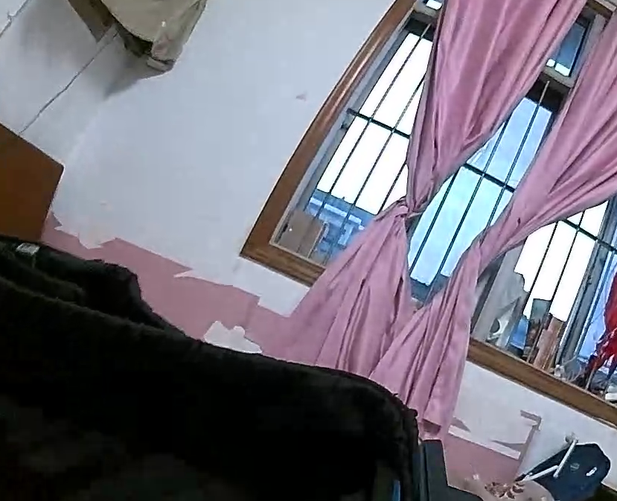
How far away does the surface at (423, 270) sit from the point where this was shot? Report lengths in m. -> 1.63
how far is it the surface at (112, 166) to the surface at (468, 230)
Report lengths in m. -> 1.43
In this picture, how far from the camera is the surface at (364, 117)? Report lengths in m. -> 1.77
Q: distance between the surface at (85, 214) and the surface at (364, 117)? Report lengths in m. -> 1.17
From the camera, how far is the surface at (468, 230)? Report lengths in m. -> 1.65
